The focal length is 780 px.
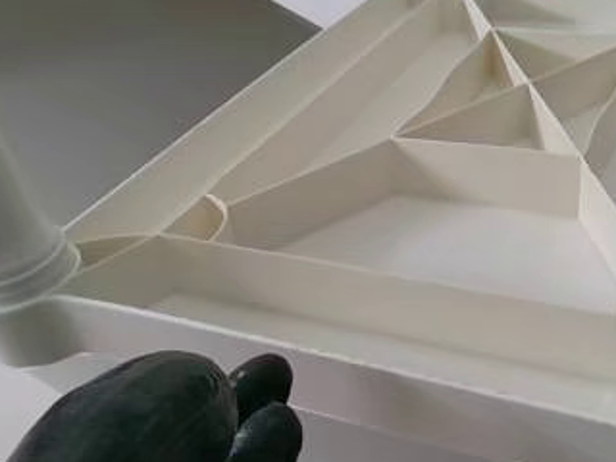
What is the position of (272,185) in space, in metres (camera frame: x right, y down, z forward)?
(-0.013, -0.017, 0.307)

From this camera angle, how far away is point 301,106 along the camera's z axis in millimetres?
348

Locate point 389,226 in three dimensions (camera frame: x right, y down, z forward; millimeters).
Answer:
(31, -2, 290)

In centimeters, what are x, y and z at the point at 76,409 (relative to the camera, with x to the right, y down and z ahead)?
(-2.3, 1.8, 8.0)

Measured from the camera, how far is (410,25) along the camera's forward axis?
0.438 m

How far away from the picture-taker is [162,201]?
307 mm

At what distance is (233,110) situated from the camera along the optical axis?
0.341 m

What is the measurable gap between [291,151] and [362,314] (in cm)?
11.6

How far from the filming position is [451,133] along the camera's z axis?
1.016ft

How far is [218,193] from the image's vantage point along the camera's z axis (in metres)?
0.304

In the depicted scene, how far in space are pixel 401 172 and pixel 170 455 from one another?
23.8 cm

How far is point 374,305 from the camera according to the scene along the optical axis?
23.4 centimetres

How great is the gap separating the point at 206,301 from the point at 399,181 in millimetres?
90

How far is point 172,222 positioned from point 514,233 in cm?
12.5

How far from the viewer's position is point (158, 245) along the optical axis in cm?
27.5

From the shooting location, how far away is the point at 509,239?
270 millimetres

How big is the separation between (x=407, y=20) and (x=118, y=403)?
0.394 metres
